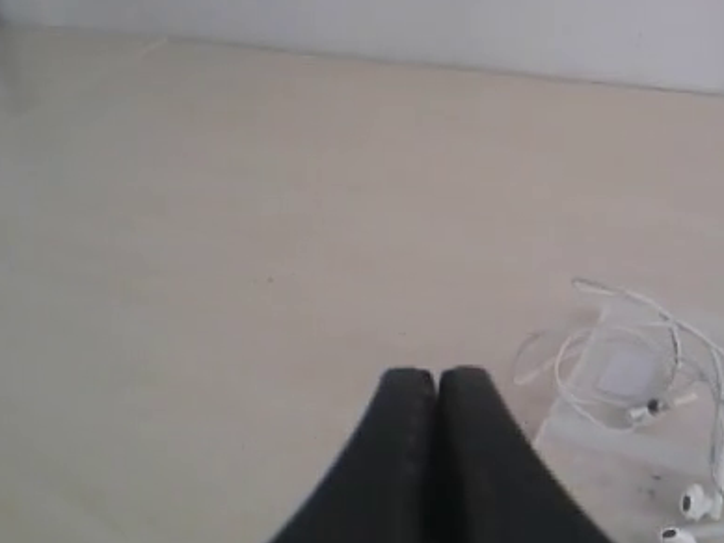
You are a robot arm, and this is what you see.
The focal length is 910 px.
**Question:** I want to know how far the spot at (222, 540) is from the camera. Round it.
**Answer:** The depth is 47 centimetres.

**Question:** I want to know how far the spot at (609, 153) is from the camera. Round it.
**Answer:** The depth is 68 centimetres.

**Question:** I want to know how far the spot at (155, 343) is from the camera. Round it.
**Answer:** The depth is 61 centimetres.

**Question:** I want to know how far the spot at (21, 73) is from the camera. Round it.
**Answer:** The depth is 110 centimetres.

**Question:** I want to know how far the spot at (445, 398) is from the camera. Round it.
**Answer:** The depth is 11 centimetres.

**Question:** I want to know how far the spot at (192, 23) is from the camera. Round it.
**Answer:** The depth is 107 centimetres.

